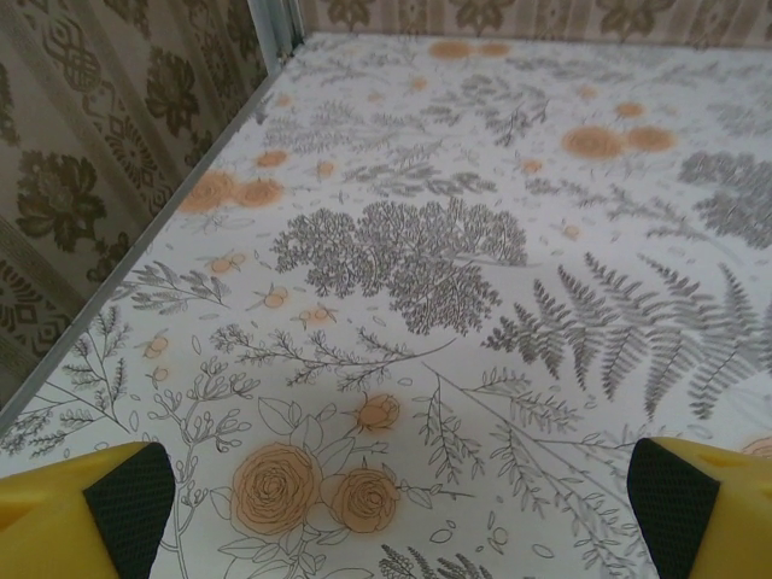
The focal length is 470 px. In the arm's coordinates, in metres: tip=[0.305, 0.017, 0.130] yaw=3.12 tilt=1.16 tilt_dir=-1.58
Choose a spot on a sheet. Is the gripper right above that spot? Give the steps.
Sheet: at (467, 265)
Going straight down, the gripper lands at: (415, 572)
Offset right in the picture: about 0.038 m
Offset up in the picture: about 0.157 m
Picture right, in the arm's axes = (cos(yaw), sin(yaw)) = (cos(3.12), sin(3.12)) = (-1.000, 0.022)
Picture up, in the arm's axes = (-sin(yaw), cos(yaw)) = (-0.022, -1.000)
Move = offset right * picture right + offset up * picture up = 0.038 * (-1.000, 0.022) + 0.157 * (-0.022, -1.000) = (-0.041, -0.156) m
New position = tip + move = (0.305, 0.017) + (-0.041, -0.156) = (0.264, -0.139) m
Length of the move = sqrt((-0.041)^2 + (-0.156)^2) = 0.161 m
Lined up (within 0.02 m)? 0.161 >= 0.02, so no
